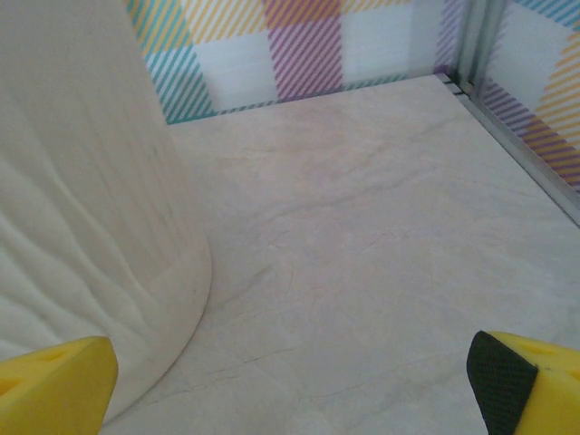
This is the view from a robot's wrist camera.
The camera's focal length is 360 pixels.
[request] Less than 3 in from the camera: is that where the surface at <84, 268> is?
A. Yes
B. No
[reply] B. No
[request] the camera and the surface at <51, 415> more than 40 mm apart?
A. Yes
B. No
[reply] A. Yes
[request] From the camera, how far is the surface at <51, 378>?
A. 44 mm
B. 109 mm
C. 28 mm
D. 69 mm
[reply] D. 69 mm
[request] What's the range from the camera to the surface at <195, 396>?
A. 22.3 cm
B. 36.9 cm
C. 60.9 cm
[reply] A. 22.3 cm
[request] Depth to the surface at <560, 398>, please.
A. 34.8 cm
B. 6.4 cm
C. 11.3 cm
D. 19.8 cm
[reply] B. 6.4 cm
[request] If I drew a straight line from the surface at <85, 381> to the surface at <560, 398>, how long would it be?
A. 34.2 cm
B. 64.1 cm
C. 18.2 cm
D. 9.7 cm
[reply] D. 9.7 cm
